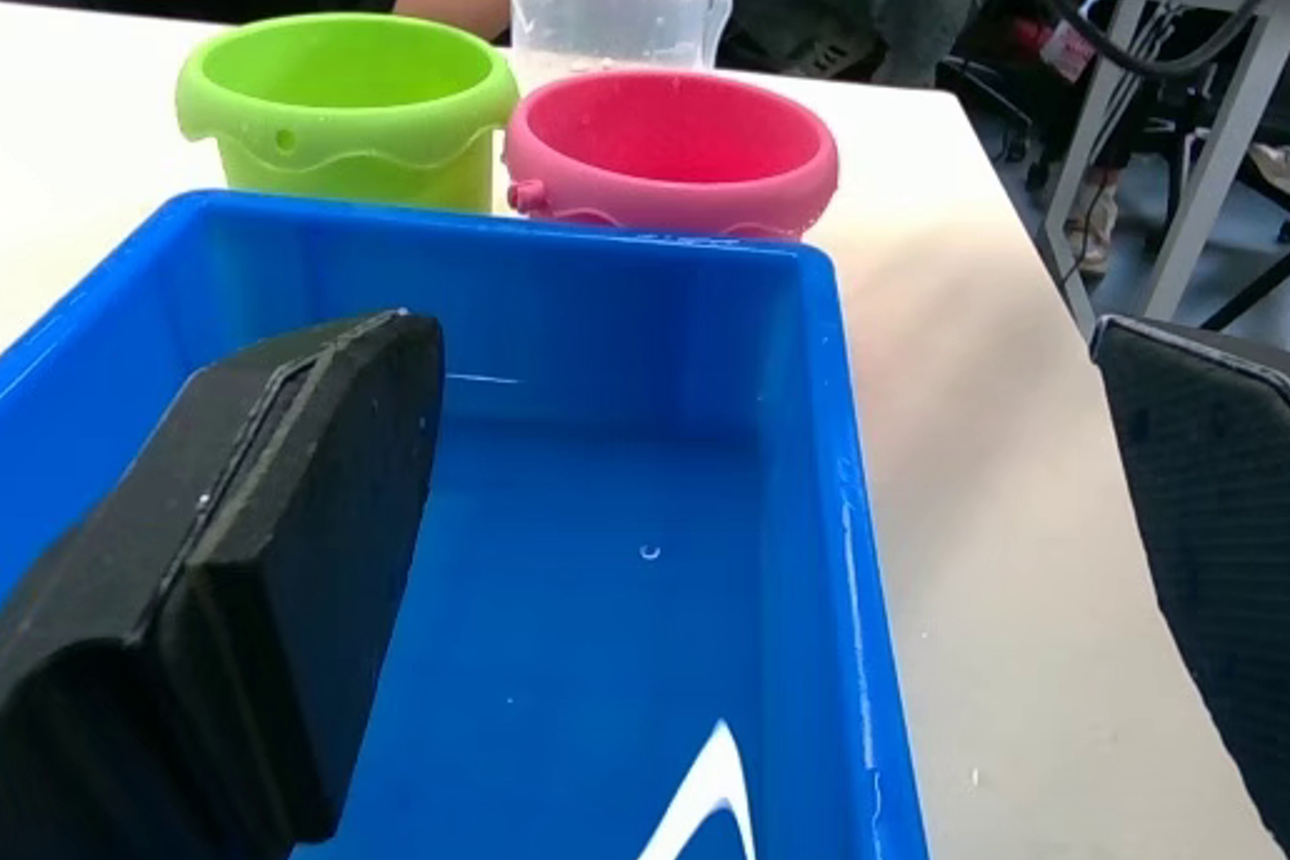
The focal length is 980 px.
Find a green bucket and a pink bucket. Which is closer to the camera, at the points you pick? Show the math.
Green bucket: at (403, 133), depth ≈ 31.8 cm
Pink bucket: at (698, 153), depth ≈ 38.3 cm
Depths: 31.8 < 38.3
Answer: green bucket
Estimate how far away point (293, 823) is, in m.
0.068
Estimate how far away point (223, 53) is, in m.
0.347
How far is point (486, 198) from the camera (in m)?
0.361
